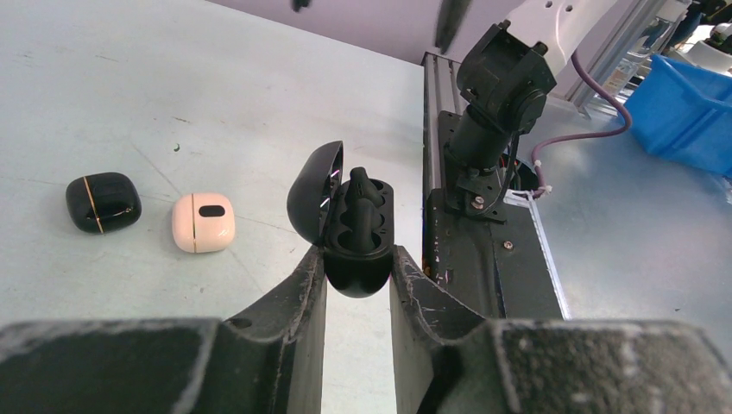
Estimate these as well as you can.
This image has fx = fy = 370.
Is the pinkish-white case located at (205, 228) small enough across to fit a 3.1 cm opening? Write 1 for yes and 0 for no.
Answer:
0
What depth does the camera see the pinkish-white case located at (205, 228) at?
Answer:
27.7 cm
